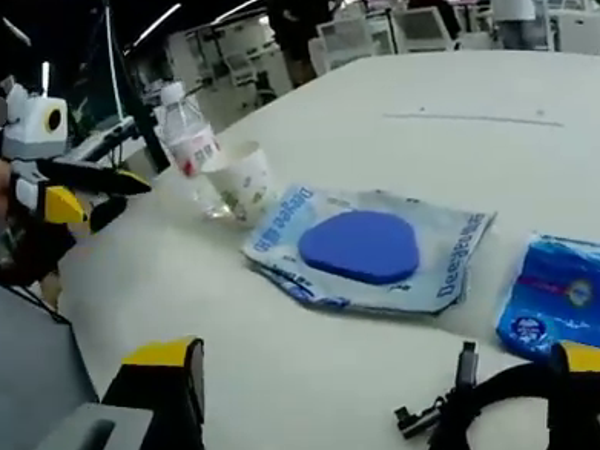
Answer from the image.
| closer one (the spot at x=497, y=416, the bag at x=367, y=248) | the spot at x=497, y=416 |
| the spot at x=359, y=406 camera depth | 170 mm |
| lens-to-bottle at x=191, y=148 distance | 366 mm |
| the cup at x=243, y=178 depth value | 329 mm |
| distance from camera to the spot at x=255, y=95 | 4590 mm |
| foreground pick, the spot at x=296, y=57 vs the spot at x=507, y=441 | the spot at x=507, y=441 |
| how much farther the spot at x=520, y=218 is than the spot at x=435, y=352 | 55 mm |
